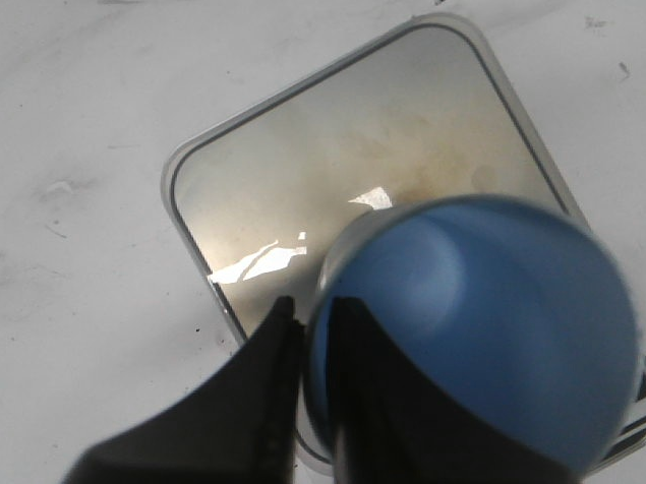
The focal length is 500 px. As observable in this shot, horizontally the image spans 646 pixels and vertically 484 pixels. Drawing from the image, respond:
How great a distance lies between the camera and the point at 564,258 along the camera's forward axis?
16.4cm

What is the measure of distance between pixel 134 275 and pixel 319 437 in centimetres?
14.3

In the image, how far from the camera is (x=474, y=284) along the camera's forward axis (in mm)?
184

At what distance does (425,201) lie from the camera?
19.2 cm

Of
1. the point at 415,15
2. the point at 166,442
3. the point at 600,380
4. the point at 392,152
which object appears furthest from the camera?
the point at 415,15

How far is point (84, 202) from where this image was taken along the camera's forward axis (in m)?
0.235

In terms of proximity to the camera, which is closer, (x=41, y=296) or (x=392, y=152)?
(x=392, y=152)

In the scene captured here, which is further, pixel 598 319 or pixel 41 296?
pixel 41 296

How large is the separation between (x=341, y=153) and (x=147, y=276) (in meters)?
0.111

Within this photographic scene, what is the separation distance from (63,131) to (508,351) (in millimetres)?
213

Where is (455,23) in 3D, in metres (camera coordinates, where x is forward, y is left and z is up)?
(0.230, -0.062, 0.102)

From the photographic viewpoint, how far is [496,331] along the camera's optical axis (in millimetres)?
172

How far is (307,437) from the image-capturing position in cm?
19.9

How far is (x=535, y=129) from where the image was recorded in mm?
230

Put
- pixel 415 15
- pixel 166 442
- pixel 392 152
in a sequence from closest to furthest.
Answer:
pixel 166 442
pixel 392 152
pixel 415 15

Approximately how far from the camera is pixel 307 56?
9.06 inches

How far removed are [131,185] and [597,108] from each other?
22.0 centimetres

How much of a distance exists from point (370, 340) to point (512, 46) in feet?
0.613

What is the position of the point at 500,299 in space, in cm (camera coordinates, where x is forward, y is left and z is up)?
(17.5, -6.1, -2.0)

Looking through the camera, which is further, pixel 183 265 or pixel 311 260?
pixel 183 265

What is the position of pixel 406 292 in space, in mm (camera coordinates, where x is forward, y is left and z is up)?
(191, -32, -19)

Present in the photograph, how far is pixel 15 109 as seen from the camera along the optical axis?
0.234 meters
